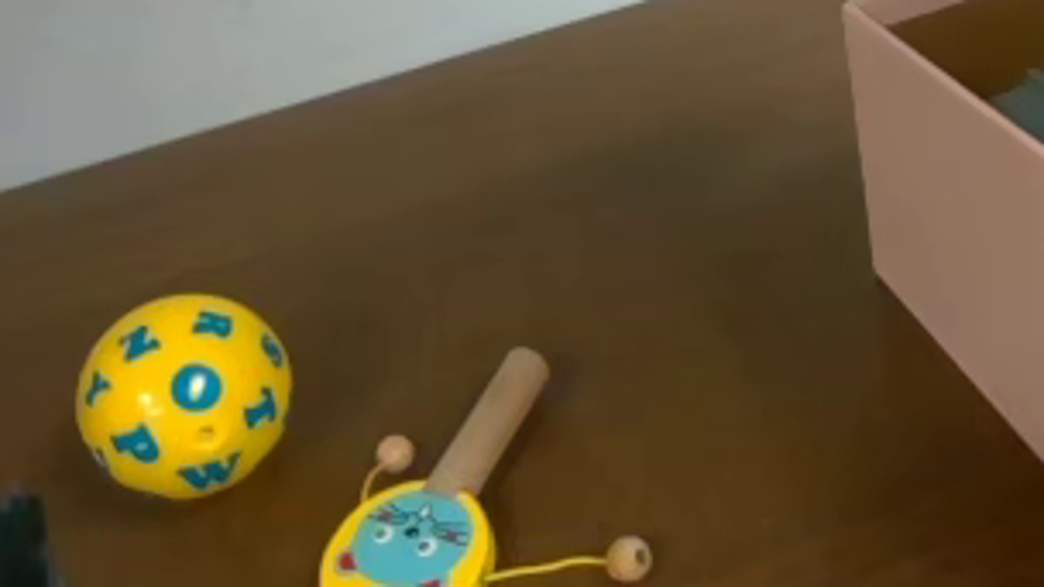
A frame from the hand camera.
Determine whether the one-eyed yellow ball at 190,369 is wider than 120 mm. Return a boolean.
false

how far away is the wooden handle from the camera in this shot
[millimeters]
347 mm

The one-eyed yellow ball at 190,369 — depth, in millimeters?
331 mm

Let me check the distance from the wooden handle at 496,420 to the one-eyed yellow ball at 190,369. [millimeters]
93 mm

